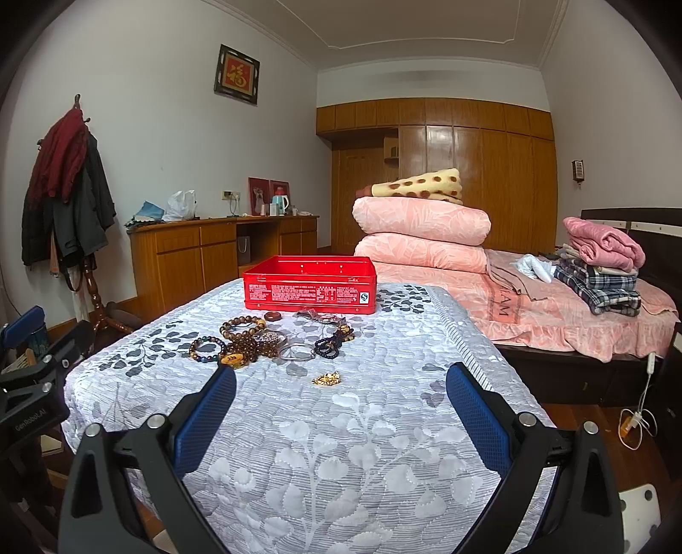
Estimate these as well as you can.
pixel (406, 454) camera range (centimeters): 17
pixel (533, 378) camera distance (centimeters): 80
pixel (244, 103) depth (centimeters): 229
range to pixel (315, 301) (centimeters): 47
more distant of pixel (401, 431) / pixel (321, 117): pixel (321, 117)
